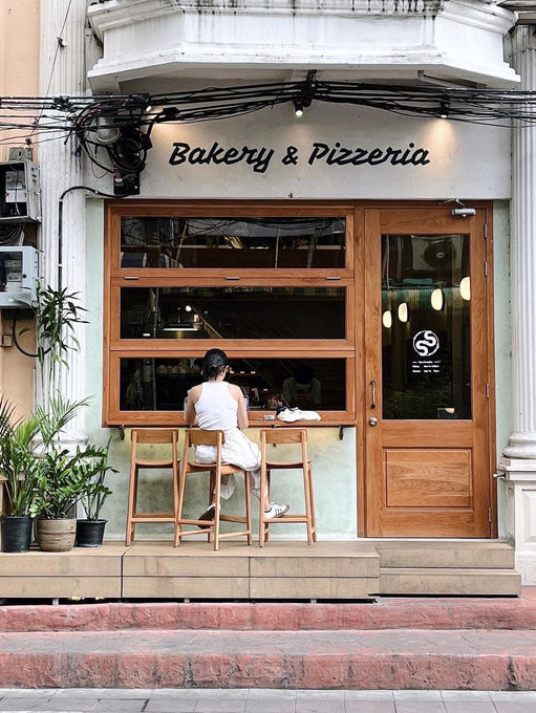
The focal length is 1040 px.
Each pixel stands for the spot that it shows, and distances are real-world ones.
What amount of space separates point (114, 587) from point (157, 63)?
14.7ft

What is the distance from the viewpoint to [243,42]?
893cm

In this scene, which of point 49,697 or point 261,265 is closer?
point 49,697

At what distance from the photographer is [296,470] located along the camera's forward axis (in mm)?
9862

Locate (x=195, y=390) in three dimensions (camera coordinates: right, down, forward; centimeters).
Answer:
(-65, 30, 924)

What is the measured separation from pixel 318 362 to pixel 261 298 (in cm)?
81

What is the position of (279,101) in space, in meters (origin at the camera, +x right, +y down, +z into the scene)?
(0.10, -2.29, 9.26)

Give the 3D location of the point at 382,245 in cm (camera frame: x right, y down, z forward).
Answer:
(110, -106, 992)

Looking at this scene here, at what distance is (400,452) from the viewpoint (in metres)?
9.83

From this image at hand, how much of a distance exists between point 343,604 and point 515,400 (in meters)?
2.59

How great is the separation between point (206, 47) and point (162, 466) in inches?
144

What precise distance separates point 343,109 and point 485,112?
1.31 meters

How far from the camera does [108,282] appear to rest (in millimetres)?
9858

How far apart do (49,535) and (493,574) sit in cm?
376

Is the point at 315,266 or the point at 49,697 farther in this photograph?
the point at 315,266

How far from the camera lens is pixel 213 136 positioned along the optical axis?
31.8 ft

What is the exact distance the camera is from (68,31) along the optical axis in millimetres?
9703

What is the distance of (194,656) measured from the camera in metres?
7.61

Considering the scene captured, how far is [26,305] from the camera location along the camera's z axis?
9379 millimetres

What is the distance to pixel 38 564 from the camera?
8556mm
